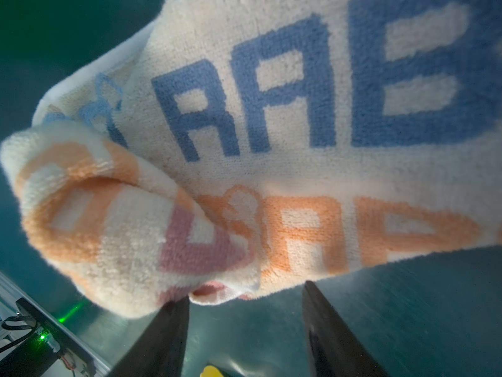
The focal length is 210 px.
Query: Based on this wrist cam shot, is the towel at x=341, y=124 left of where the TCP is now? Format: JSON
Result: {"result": false}
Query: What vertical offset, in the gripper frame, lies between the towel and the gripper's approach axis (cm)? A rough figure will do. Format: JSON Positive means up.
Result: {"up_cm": 7}
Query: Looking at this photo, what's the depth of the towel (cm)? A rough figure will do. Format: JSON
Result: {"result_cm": 8}
